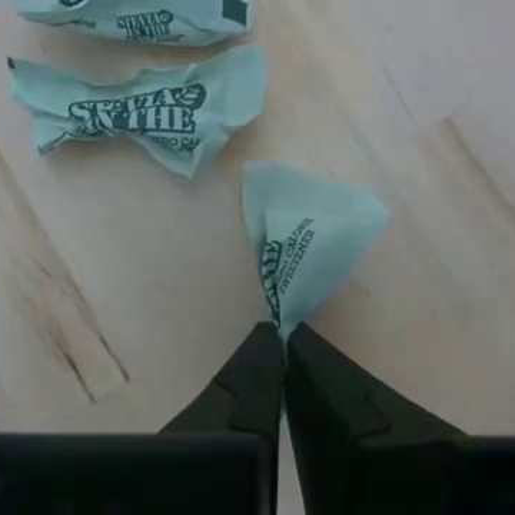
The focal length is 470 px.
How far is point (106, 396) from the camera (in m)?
0.112
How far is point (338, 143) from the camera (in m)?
0.109
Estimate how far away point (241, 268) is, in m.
0.110
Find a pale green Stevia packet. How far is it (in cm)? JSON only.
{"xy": [163, 22], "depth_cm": 10.1}
